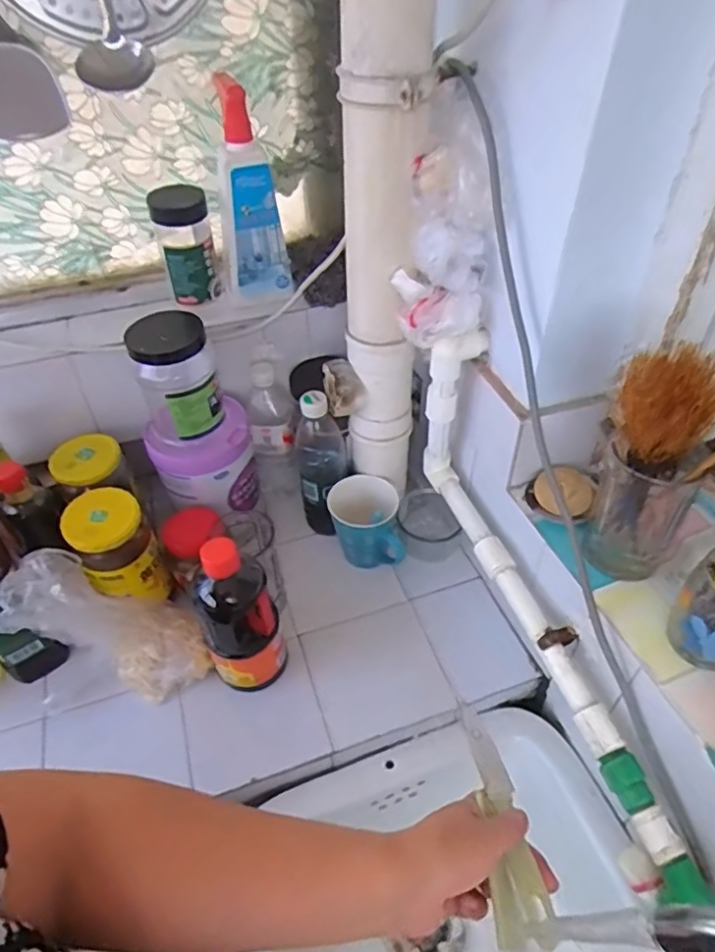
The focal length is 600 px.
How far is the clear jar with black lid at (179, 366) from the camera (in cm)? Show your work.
Opposite edges: (155, 312), (202, 437)
Actual span ~ 15.3 cm
Apparent span = sqrt((202 - 155)**2 + (437 - 312)**2) = 134 px
Distance = focal length * actual span / apparent span = 600 * 15.3 / 134 = 68.5 cm
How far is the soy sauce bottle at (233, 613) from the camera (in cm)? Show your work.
Opposite edges: (214, 537), (263, 688)
Actual span ~ 17.0 cm
Apparent span = sqrt((263 - 214)**2 + (688 - 537)**2) = 159 px
Distance = focal length * actual span / apparent span = 600 * 17.0 / 159 = 64.2 cm
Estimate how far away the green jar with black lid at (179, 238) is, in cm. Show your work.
Opposite edges: (172, 184), (200, 305)
Actual span ~ 14.7 cm
Apparent span = sqrt((200 - 172)**2 + (305 - 184)**2) = 124 px
Distance = focal length * actual span / apparent span = 600 * 14.7 / 124 = 71.1 cm
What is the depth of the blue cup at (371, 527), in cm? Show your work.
Opposite edges: (366, 475), (366, 569)
Actual span ~ 12.2 cm
Apparent span = 569 - 475 = 94 px
Distance = focal length * actual span / apparent span = 600 * 12.2 / 94 = 77.9 cm
